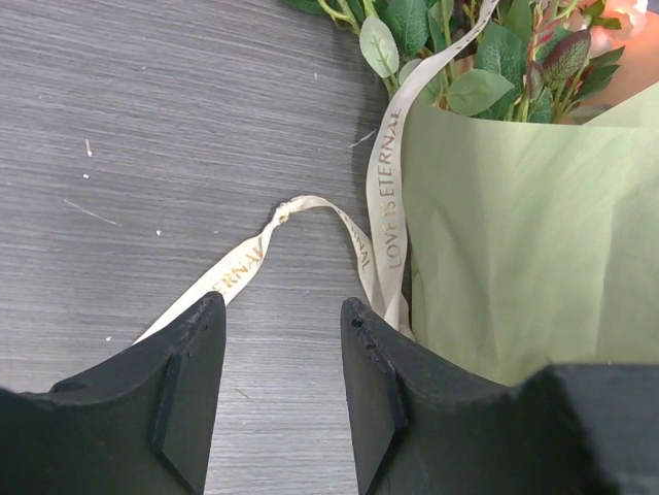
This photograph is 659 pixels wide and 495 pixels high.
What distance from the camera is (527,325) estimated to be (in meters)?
0.26

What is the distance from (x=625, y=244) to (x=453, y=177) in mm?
94

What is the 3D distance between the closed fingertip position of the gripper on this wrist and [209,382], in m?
0.04

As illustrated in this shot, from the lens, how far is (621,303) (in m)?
0.25

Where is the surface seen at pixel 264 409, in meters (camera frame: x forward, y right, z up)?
(0.296, -0.045, -0.109)

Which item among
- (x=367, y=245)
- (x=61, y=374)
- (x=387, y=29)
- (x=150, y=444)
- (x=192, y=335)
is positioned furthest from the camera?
(x=367, y=245)

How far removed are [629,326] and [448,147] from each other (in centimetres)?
13.7

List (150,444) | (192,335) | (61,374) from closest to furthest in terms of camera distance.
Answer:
(150,444) < (192,335) < (61,374)

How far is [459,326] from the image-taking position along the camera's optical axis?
0.888 feet

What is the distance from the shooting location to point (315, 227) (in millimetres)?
313

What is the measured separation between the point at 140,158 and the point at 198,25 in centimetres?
9.8

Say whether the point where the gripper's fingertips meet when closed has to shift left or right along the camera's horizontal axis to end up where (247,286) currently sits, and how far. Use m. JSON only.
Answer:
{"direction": "left", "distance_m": 0.039}

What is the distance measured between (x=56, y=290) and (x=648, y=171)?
0.33 metres

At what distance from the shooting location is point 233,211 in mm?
293

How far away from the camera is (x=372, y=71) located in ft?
1.09

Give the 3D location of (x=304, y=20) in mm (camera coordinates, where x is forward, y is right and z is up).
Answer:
(315, -18, 161)

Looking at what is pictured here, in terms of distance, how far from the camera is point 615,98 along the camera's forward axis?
0.33 meters

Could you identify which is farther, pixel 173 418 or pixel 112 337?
pixel 112 337

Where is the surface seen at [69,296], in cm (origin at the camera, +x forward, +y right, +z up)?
(25.5, -15.8, -3.0)

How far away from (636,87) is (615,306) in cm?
16.6

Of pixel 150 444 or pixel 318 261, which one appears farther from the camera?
pixel 318 261

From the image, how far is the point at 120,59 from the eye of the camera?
270 millimetres

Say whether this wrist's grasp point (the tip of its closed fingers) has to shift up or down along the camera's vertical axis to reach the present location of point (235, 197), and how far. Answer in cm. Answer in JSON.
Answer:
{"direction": "up", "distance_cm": 5.2}

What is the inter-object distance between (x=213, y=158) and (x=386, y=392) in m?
0.24

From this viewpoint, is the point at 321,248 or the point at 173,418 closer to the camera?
the point at 173,418

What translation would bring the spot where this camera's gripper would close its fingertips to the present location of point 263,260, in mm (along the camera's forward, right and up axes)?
(150, -29, 10)

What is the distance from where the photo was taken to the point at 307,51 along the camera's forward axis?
12.40 inches
